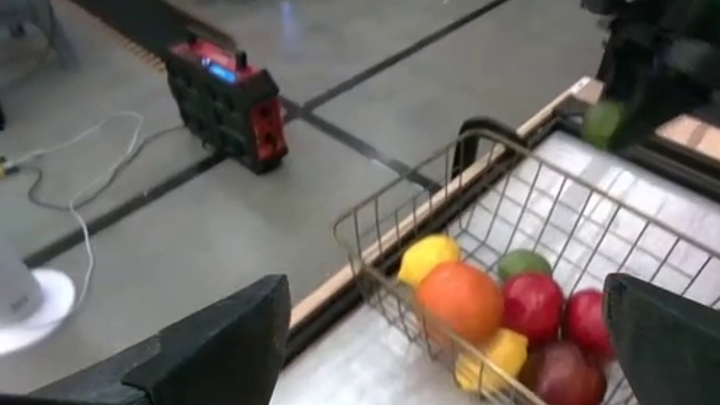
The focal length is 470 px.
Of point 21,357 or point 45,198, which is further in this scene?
point 45,198

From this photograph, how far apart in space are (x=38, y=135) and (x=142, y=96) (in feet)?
1.539

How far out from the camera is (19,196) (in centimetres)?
194.3

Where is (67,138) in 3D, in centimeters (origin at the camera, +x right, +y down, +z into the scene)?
(-127.7, -27.8, 218.6)

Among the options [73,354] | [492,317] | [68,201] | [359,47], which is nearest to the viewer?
[492,317]

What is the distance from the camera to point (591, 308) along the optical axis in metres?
0.406

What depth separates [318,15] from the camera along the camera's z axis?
3094 millimetres

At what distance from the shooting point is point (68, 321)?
1.528 m

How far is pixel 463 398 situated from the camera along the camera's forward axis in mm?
416

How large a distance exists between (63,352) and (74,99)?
4.691 ft

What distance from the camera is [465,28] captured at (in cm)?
293.4

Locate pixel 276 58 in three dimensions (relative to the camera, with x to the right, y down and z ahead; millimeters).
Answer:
(-454, -794, 2679)

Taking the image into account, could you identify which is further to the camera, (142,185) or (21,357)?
(142,185)

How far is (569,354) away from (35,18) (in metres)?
2.960

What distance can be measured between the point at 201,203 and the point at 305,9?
1.826 metres

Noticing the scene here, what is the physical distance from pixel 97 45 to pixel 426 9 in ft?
6.509

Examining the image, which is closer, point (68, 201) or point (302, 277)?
point (302, 277)

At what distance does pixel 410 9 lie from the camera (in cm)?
314.5

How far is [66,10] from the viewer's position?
10.263 ft

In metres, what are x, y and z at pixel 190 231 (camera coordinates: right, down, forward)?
(-0.609, 0.107, 1.766)

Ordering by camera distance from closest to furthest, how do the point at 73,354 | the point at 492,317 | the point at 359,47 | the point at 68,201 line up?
the point at 492,317 < the point at 73,354 < the point at 68,201 < the point at 359,47

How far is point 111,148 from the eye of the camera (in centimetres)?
212.6

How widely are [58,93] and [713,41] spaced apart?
277.3 centimetres
